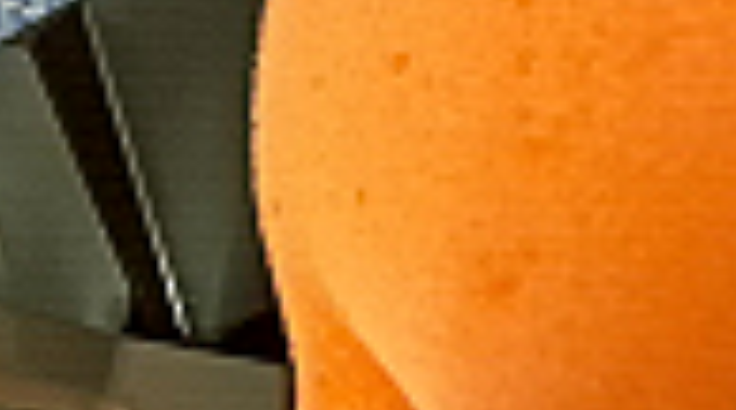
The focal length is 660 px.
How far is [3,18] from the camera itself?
825 millimetres

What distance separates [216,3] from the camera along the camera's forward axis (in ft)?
1.293

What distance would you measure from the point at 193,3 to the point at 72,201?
0.154m

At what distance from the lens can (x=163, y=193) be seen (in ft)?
1.468

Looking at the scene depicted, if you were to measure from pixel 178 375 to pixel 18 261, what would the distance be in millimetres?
290

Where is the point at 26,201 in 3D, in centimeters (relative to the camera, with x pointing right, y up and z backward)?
(-23.4, 0.3, -47.0)

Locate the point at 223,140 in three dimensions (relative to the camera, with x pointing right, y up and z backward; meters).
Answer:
(-0.087, 0.040, -0.410)

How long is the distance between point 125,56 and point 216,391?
0.863 feet

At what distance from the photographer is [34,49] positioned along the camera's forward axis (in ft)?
1.416

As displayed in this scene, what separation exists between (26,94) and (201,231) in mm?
145

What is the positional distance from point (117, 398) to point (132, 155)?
24.1cm

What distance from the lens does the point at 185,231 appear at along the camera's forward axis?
0.443 m

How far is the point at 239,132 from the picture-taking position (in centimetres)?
40.2

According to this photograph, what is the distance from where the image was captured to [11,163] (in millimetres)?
467

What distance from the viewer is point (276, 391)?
29.0cm

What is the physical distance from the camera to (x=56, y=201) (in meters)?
0.454

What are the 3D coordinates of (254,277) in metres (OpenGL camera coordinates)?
(-0.070, -0.044, -0.418)
